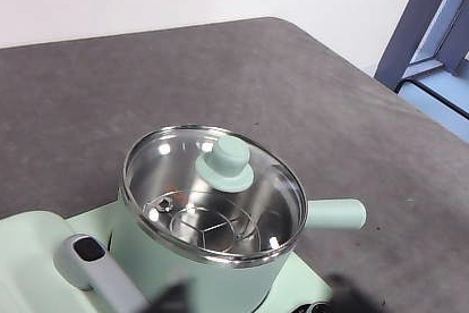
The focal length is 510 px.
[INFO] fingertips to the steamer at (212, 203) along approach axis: 27.5 centimetres.
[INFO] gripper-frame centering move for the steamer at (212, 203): Left by 4.0 centimetres and down by 10.2 centimetres.
